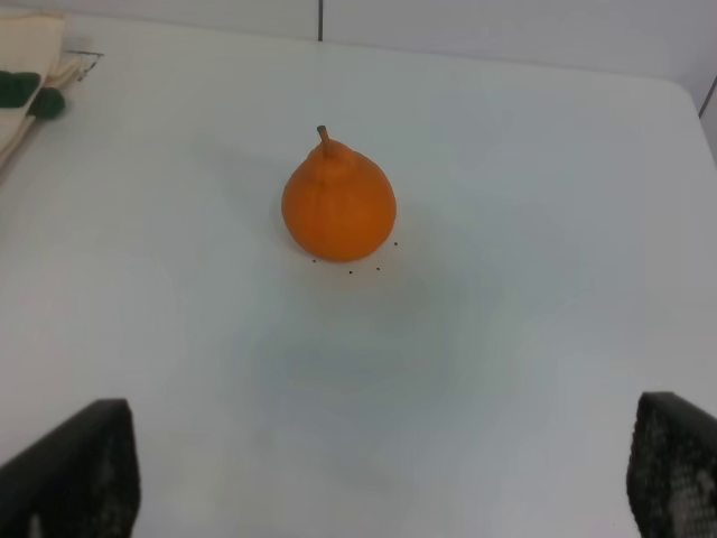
### Would a 0.05 m slot accommodate the orange widthwise?
1. Yes
2. No
2

### How far does the camera sit from the bag?
1. 0.40 m
2. 0.62 m
2

### What is the depth value of the orange?
1. 0.46 m
2. 1.70 m
3. 0.24 m
4. 0.88 m
1

